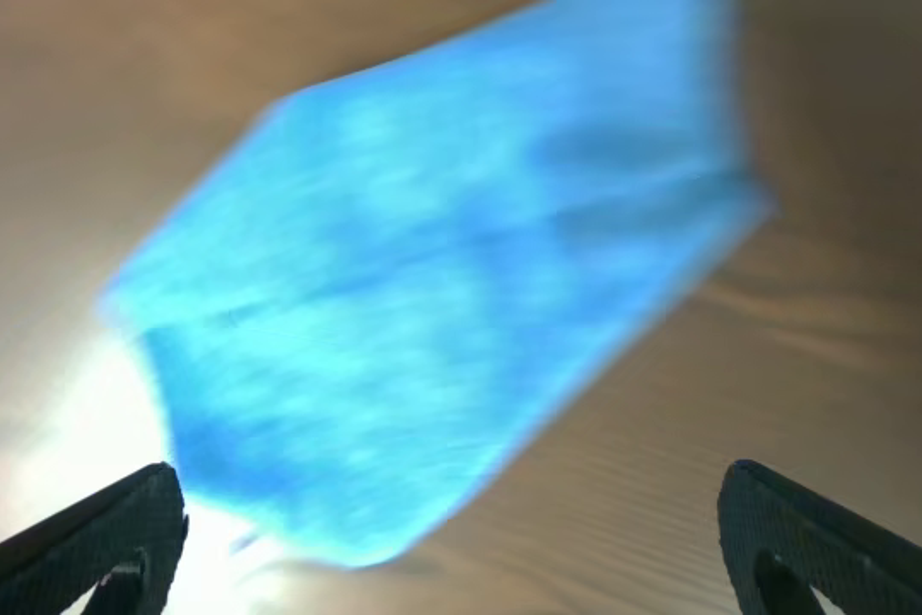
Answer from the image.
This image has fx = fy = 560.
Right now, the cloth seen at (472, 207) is 0.192 meters from the gripper tips.
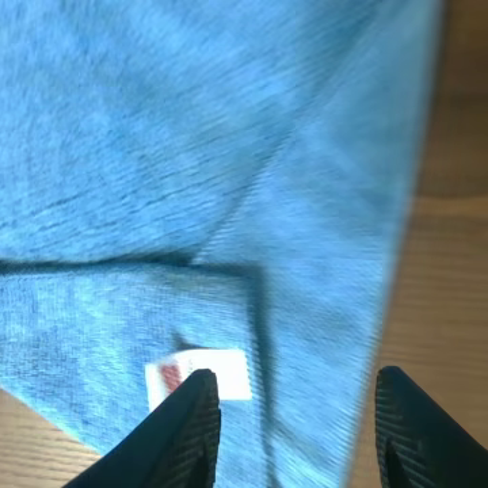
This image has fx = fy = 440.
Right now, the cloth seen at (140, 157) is 0.127 meters from the gripper tips.
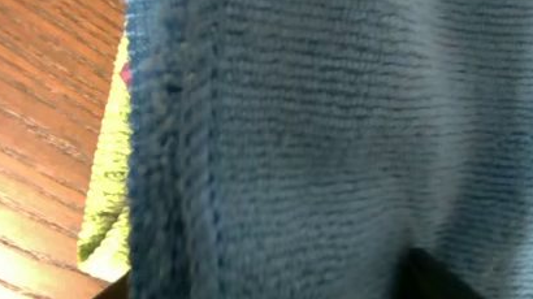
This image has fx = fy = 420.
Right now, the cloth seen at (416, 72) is 0.052 meters from the gripper tips.
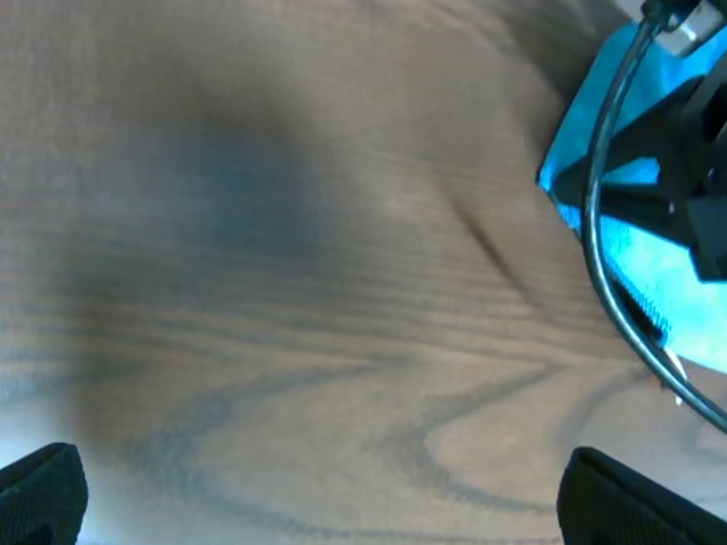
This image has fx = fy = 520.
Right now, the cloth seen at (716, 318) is 0.316 meters from the gripper tips.
